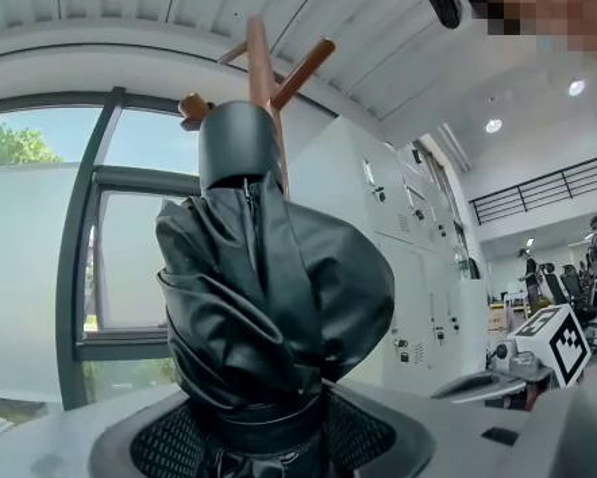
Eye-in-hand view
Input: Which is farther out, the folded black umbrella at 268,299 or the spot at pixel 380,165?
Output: the spot at pixel 380,165
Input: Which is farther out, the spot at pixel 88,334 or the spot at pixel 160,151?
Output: the spot at pixel 160,151
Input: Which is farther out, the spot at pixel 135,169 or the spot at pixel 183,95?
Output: the spot at pixel 183,95
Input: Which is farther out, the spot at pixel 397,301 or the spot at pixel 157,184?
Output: the spot at pixel 157,184
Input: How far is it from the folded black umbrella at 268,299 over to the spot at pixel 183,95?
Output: 1.632 m
